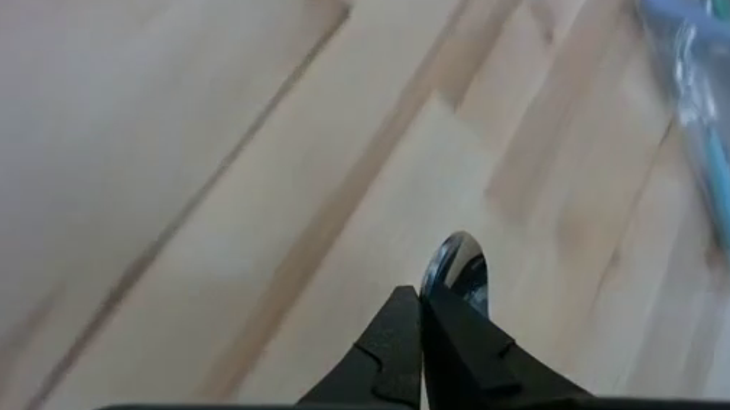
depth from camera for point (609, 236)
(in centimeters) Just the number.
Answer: 24.4
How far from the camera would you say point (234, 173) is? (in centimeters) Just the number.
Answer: 15.0
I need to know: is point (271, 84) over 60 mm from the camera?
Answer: Yes
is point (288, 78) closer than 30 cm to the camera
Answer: Yes
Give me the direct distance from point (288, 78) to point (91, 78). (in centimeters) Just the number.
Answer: 5.9
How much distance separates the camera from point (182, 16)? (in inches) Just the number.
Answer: 5.8
